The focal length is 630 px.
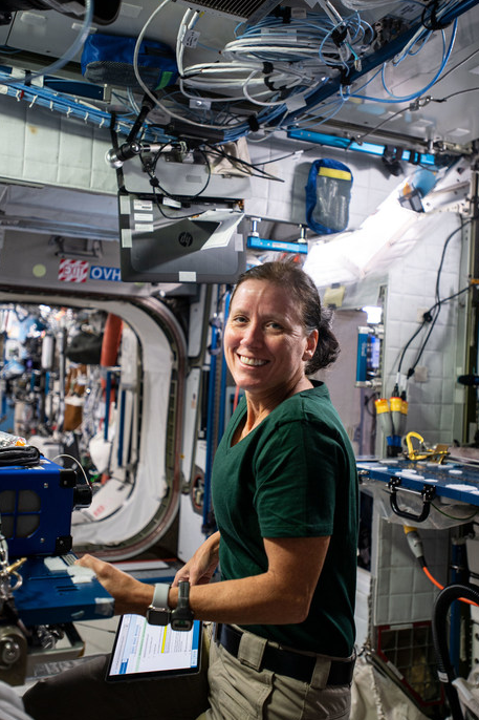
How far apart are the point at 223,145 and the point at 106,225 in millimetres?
1461

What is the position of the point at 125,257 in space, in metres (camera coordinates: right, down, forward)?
(-0.63, -0.57, 3.48)

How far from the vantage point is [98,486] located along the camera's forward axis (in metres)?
8.07

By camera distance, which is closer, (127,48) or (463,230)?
(127,48)

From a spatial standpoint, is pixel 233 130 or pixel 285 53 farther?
pixel 233 130

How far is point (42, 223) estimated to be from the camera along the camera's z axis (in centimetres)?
470

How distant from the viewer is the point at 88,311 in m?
10.2

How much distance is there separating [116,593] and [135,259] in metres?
2.23

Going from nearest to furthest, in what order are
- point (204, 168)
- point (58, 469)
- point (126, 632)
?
point (58, 469) < point (126, 632) < point (204, 168)

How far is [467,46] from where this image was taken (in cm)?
308

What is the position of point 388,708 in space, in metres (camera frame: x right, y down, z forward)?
(0.86, 2.01, 3.65)

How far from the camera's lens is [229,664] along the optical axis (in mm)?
1928

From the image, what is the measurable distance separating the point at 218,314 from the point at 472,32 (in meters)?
3.22

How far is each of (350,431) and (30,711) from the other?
10.7 ft

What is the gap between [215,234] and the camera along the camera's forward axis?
3703 mm

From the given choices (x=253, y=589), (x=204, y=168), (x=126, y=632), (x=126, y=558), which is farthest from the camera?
(x=126, y=558)

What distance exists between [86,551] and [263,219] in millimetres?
3742

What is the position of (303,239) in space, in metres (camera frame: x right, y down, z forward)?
(0.44, -0.83, 4.36)

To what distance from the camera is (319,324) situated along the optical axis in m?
2.16

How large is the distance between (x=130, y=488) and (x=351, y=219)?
174 inches

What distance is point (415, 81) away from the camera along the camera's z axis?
11.4 ft

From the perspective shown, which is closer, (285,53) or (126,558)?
(285,53)

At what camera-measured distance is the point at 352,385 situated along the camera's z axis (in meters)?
4.90
